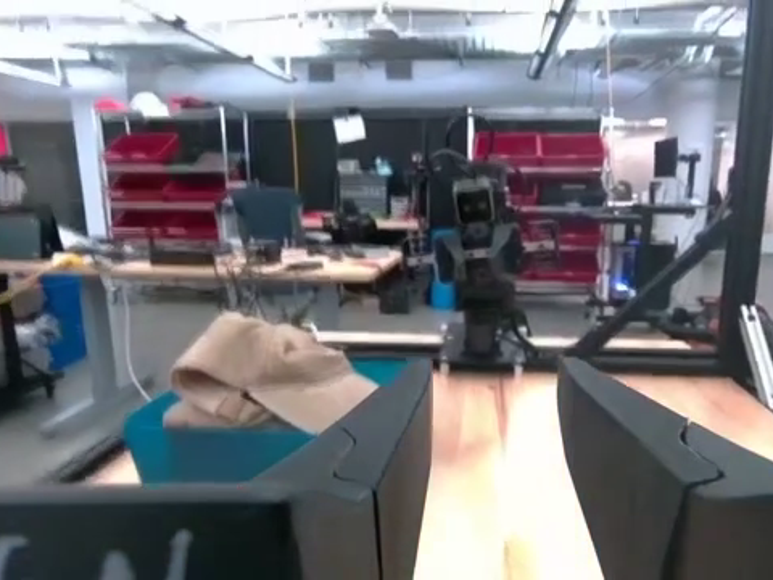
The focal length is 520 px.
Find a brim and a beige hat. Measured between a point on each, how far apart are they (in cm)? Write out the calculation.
Brim: at (308, 405), depth ≈ 47.4 cm
Beige hat: at (258, 371), depth ≈ 46.3 cm
Difference across the image ≈ 5.3 cm
Depth difference = 47.4 − 46.3 = 1.1 cm
Straight-line distance = √(difference across the image² + depth difference²) = √(5.3² + 1.1²) = 5.4 cm
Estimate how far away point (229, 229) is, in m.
3.502
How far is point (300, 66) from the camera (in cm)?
464.2
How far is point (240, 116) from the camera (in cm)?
446.5
